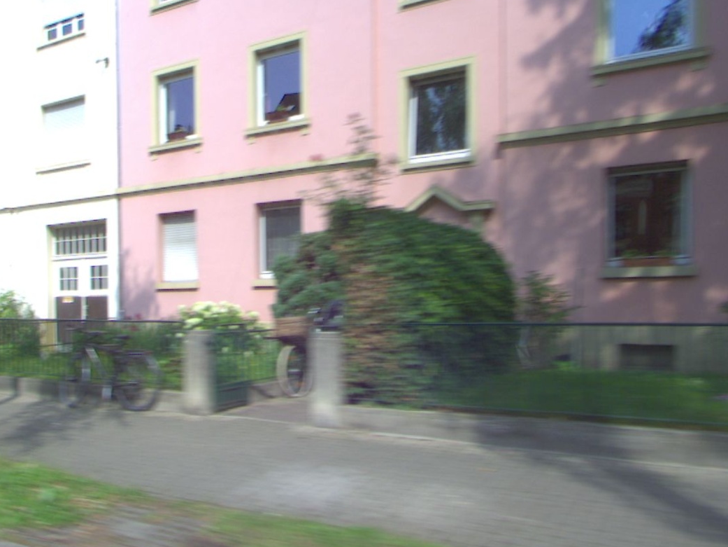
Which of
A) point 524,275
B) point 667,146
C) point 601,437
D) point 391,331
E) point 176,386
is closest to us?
point 601,437

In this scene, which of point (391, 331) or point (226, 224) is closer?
point (391, 331)

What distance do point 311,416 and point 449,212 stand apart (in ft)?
19.7

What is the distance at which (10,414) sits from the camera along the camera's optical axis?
8316 mm

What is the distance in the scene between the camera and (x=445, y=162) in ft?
44.3

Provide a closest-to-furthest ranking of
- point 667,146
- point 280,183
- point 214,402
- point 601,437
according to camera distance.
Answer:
point 601,437 → point 214,402 → point 667,146 → point 280,183

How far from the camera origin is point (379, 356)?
7.33 meters

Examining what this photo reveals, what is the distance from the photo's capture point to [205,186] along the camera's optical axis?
1549 cm

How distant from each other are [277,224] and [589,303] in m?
6.76

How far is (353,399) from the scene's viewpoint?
24.2ft

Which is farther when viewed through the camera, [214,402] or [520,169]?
[520,169]

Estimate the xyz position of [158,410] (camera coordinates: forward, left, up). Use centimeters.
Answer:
(837, 260, -167)

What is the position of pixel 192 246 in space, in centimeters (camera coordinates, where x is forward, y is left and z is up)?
(1600, 410, 64)

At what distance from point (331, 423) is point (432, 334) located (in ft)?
4.56

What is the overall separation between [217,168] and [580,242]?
7798 millimetres

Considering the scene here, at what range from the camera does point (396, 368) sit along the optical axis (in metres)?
7.15

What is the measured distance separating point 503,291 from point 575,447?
374 cm

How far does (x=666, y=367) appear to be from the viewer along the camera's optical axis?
38.5 ft

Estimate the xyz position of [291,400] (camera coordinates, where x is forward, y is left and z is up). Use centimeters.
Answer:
(944, 102, -169)

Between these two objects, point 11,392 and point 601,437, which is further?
point 11,392

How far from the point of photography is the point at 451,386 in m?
7.52

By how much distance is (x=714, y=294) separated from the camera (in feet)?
37.4

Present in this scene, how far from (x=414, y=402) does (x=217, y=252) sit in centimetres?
937
